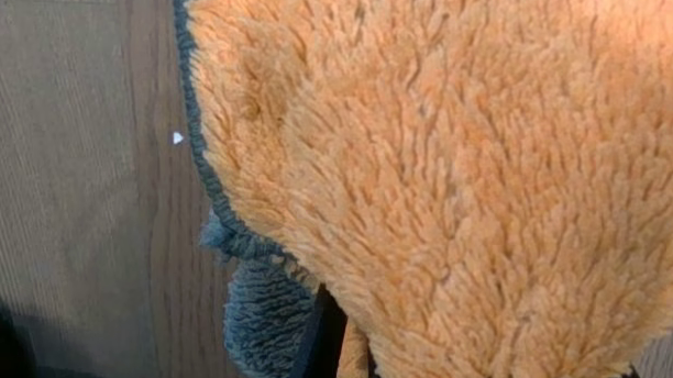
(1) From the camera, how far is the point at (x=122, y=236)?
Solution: 49.9 centimeters
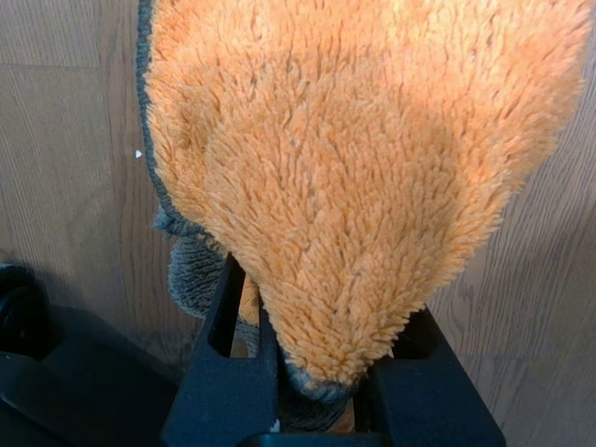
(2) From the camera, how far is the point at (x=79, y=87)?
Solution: 41.8 centimeters
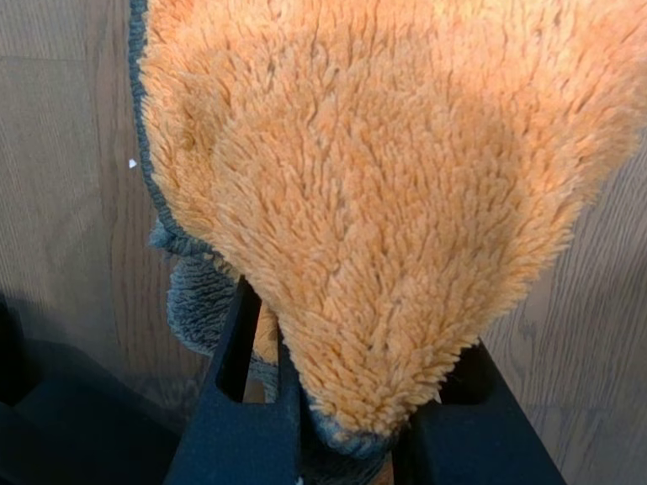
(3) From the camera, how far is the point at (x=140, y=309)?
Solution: 50.2 centimeters
